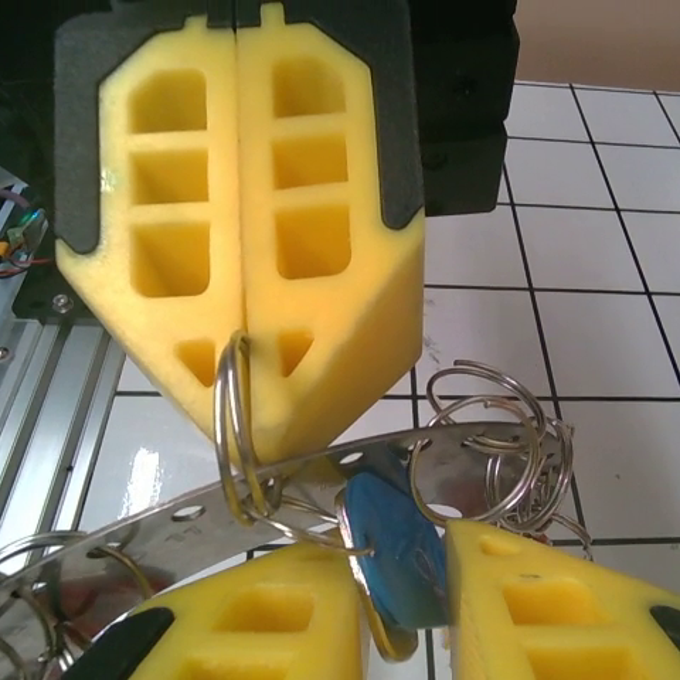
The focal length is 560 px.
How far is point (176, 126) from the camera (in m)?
0.086
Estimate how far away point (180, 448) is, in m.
0.349
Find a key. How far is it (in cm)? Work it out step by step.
Location: (393, 546)
Edges: (368, 471), (419, 626)
Size in the image = √((419 - 368)² + (626 - 471)²) = 163 px
Actual size ≈ 2.5 cm
Distance from the camera = focal length · actual size / size in the image = 560 · 2.5 / 163 = 8.6 cm
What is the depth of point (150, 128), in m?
0.083
